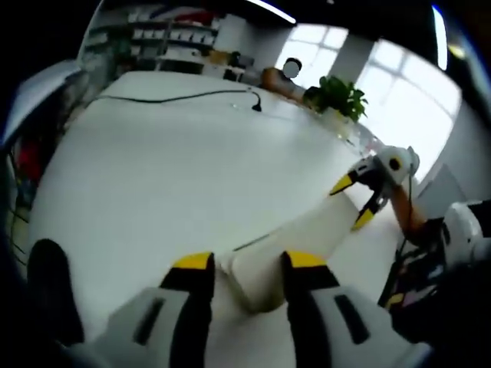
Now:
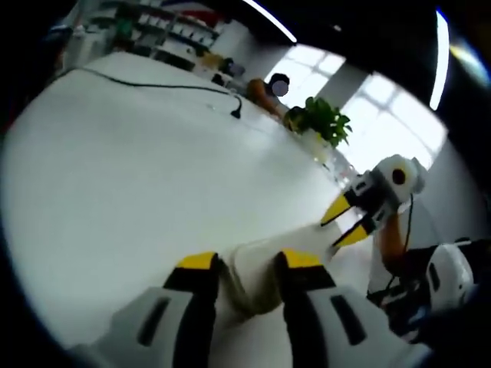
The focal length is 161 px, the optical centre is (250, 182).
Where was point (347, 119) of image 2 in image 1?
[362, 93]
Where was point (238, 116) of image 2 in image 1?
[259, 110]
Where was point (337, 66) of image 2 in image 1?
[342, 39]
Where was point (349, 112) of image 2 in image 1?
[364, 83]
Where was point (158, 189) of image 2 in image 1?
[208, 182]
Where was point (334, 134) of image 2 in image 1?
[353, 109]
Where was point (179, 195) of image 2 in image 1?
[224, 184]
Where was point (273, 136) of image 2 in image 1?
[294, 121]
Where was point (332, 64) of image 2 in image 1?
[337, 38]
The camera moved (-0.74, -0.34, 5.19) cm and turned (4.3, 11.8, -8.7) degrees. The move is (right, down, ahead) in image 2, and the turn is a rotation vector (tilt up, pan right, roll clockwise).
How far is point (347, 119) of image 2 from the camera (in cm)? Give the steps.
In image 1: (362, 93)
Lens distortion: too large to triangulate
Depth ≈ 80.3 cm
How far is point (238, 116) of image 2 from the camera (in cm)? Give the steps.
In image 1: (259, 110)
Lens distortion: too large to triangulate
Depth ≈ 47.4 cm
